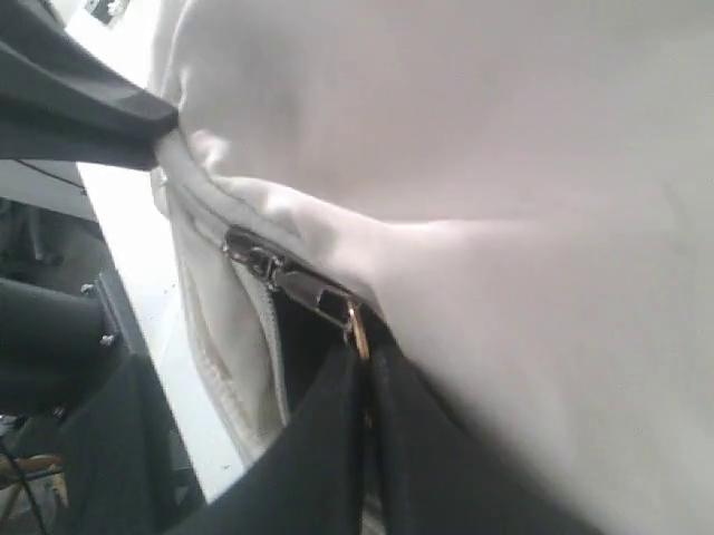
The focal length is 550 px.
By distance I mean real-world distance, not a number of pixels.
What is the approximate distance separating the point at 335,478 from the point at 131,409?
374 millimetres

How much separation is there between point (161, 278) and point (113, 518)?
17.3 cm

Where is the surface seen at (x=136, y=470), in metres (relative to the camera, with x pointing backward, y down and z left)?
(-0.383, 0.156, 0.151)

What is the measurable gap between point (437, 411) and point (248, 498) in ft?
0.114

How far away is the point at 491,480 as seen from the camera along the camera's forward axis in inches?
2.72

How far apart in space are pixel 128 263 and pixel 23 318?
103 mm

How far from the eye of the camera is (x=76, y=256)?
2.291m

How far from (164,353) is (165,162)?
274mm

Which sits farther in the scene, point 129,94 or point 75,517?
point 75,517

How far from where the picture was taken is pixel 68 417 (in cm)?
43.4

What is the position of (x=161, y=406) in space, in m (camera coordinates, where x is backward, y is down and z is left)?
(-0.396, 0.116, 0.139)

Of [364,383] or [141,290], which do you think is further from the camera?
[141,290]

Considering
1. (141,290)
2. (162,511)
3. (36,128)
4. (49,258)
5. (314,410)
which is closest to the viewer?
(314,410)

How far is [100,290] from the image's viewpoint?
1.529 ft

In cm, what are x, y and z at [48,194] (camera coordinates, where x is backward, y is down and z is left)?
(-139.0, -12.5, 76.9)

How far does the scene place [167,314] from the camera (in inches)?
16.42

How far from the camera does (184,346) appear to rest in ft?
1.282

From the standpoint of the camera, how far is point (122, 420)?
0.401 metres

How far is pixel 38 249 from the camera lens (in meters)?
2.435

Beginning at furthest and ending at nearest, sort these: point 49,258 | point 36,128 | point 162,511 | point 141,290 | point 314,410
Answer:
point 49,258 → point 141,290 → point 162,511 → point 36,128 → point 314,410

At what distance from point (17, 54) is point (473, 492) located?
0.503 feet

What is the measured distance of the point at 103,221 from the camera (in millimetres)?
543
